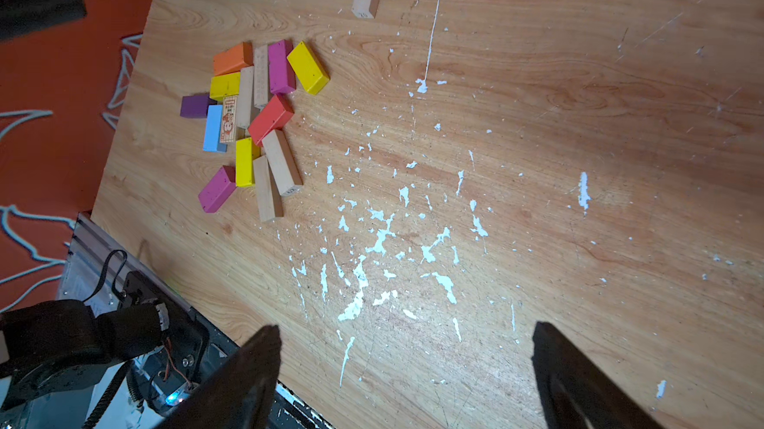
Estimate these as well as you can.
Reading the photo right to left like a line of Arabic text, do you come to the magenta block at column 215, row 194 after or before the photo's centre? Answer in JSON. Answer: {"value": "after"}
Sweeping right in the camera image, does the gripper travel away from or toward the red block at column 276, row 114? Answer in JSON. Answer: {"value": "away from"}
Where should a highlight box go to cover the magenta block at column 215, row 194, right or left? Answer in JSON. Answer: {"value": "left"}
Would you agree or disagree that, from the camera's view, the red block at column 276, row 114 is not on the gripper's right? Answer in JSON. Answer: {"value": "agree"}
